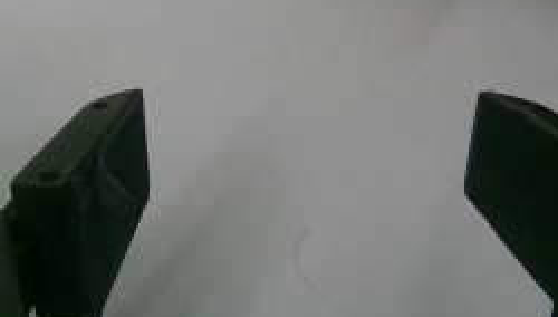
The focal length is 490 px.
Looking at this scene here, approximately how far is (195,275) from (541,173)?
99 mm

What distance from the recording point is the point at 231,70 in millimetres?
188

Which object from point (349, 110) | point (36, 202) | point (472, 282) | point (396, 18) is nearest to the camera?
point (36, 202)

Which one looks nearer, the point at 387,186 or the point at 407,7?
the point at 387,186

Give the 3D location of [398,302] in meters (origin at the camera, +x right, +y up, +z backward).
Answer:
(0.038, -0.046, -0.161)

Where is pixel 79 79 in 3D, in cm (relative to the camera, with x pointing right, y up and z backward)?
(-7.0, 2.8, -16.6)

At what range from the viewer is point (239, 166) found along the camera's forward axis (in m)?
0.17

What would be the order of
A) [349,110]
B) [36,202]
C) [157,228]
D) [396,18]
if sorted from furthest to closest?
1. [396,18]
2. [349,110]
3. [157,228]
4. [36,202]

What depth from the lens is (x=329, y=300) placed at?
0.15 meters

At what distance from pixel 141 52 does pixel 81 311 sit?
5.00 inches

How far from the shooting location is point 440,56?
22.8 cm

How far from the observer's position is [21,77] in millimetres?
160

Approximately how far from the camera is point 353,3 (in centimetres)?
23.0

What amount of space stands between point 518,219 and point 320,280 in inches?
3.09

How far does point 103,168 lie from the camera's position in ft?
0.25

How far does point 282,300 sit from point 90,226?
0.09 m

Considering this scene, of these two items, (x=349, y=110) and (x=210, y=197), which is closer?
(x=210, y=197)

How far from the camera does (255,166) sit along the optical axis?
17.0 centimetres

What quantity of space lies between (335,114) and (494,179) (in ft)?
0.33

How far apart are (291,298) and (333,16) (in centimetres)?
13.0

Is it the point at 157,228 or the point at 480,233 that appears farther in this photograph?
the point at 480,233

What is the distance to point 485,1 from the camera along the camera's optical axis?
0.860ft

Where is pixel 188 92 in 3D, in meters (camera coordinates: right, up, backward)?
(-0.034, 0.024, -0.177)
